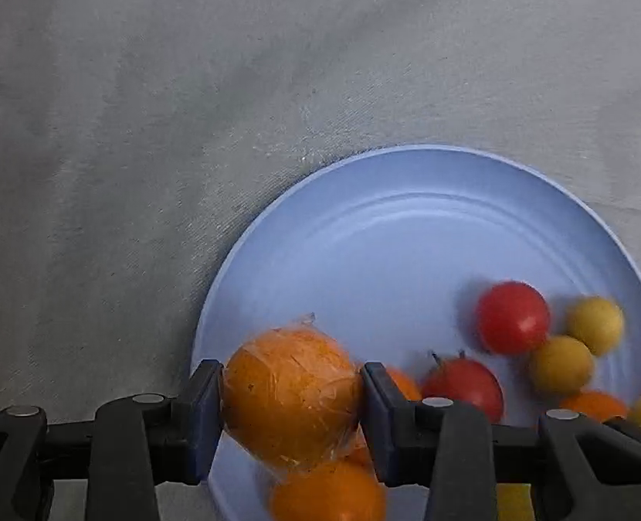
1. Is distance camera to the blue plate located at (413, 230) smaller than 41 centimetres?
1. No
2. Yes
2. Yes
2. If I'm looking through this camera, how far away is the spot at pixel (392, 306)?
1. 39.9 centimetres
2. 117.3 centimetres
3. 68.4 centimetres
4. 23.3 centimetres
4. 23.3 centimetres
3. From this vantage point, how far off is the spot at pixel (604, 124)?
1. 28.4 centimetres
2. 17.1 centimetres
1. 28.4 centimetres
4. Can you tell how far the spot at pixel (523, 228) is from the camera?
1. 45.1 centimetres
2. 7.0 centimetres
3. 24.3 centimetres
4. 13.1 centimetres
3. 24.3 centimetres
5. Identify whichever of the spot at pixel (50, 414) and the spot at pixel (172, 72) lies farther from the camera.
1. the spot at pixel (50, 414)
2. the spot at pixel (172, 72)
2. the spot at pixel (172, 72)
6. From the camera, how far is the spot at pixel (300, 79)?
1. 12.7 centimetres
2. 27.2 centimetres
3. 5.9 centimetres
2. 27.2 centimetres
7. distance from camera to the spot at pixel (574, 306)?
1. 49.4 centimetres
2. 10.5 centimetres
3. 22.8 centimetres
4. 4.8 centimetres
3. 22.8 centimetres
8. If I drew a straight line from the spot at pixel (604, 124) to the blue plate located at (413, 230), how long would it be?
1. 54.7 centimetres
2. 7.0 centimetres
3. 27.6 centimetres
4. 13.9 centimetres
4. 13.9 centimetres
